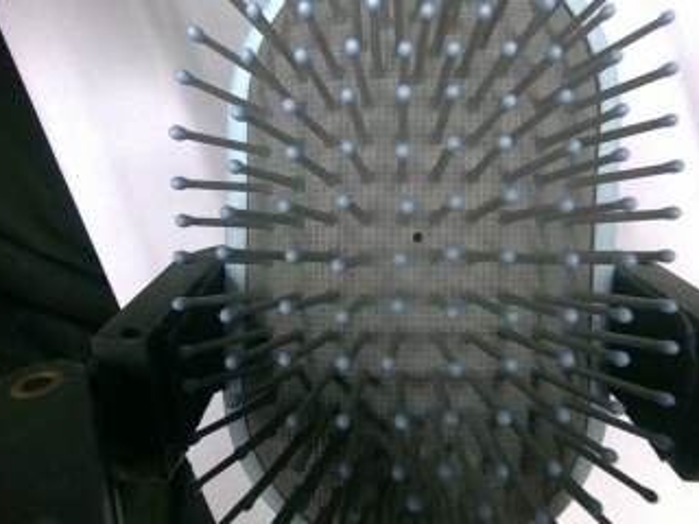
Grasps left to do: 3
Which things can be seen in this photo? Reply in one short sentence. A paddle hairbrush, black gripper jaws, a pale surface and some dark material at the left are in view.
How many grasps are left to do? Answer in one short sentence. There are 3 grasps left to do.
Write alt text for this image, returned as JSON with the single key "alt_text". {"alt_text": "Close-up of a paddle hairbrush with ball-tipped bristles between two black gripper jaws"}
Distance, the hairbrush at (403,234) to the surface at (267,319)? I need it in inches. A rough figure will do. 1 inch
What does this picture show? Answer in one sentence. The picture shows a close-up of a hairbrush with a grey pad, a light blue rim and ball-tipped bristles, positioned between the black jaws of a gripper.
